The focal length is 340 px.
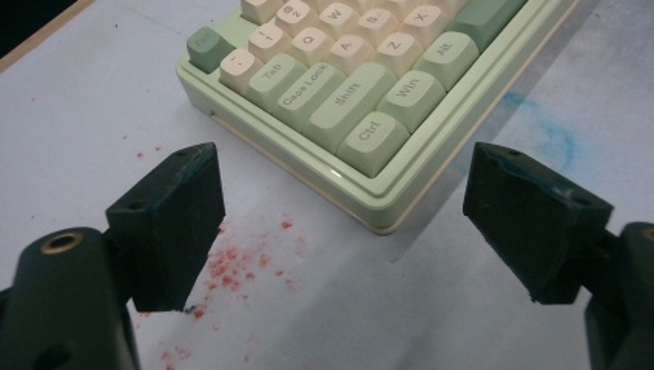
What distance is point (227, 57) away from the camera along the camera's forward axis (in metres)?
0.156

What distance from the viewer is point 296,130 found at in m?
0.137

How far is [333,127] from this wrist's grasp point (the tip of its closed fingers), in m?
0.024

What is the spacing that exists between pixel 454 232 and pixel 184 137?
0.499 feet

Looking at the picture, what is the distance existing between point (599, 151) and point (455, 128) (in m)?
0.054

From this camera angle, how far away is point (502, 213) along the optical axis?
3.46 inches

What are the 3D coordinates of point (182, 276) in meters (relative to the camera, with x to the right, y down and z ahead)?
(-0.034, 0.022, 0.079)

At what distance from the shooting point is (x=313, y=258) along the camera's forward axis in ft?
0.440

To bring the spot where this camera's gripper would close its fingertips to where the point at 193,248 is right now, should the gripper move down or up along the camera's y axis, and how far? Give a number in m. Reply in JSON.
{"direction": "down", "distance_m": 0.021}

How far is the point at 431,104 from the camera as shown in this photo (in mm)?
126

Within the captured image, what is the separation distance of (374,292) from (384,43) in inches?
3.94

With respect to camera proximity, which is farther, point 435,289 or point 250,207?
point 250,207

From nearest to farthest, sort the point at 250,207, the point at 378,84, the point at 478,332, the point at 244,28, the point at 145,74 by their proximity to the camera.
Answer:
the point at 478,332 < the point at 378,84 < the point at 250,207 < the point at 244,28 < the point at 145,74

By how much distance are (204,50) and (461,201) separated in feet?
0.447

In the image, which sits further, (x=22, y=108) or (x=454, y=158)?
(x=22, y=108)

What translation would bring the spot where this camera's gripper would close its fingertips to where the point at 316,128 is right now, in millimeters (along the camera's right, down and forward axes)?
(-9, -17, 20)

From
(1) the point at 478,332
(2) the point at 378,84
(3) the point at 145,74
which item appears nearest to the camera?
(1) the point at 478,332

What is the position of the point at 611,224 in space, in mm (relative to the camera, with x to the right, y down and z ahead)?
(94, 13, 110)

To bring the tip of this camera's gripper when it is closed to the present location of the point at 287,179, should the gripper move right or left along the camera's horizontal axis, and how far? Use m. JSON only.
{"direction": "left", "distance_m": 0.023}

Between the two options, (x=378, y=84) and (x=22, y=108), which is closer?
(x=378, y=84)

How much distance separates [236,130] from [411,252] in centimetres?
10.7

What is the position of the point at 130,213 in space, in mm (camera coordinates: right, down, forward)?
(-41, 6, 69)

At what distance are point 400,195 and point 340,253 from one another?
1.37 inches

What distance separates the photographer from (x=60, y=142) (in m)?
0.223

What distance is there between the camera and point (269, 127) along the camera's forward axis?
0.143m

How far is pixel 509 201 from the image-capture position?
3.33 inches

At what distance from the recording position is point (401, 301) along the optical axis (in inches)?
4.62
